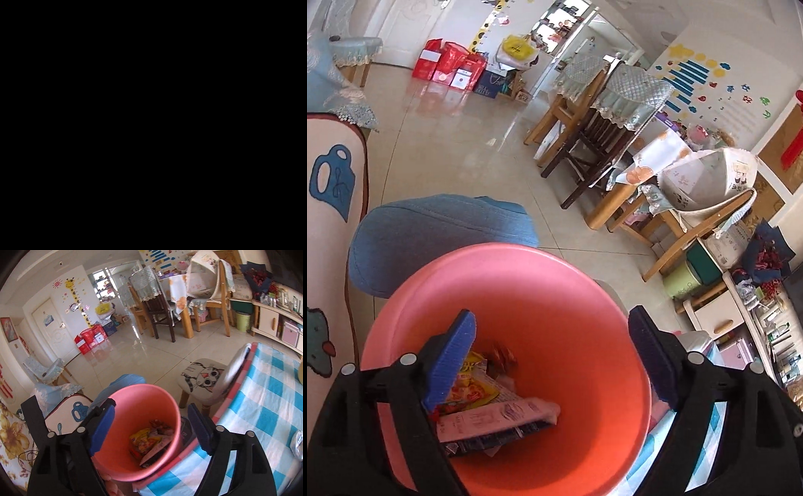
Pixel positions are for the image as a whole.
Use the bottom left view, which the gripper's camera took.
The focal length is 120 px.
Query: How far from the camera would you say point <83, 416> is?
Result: About 464 millimeters.
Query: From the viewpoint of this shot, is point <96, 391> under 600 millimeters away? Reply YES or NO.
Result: NO
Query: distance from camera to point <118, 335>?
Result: The depth is 2458 millimeters.
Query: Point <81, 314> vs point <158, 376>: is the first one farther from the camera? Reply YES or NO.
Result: YES
